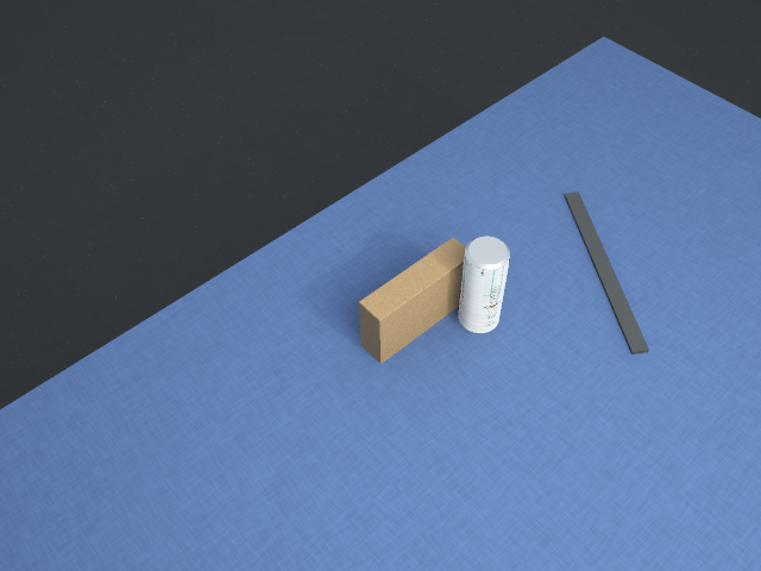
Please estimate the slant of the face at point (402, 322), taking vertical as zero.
0 deg
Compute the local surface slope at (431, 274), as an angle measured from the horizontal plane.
1 deg
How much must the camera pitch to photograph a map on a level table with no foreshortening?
39 deg
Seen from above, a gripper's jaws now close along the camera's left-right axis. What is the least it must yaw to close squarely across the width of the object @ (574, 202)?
7 deg
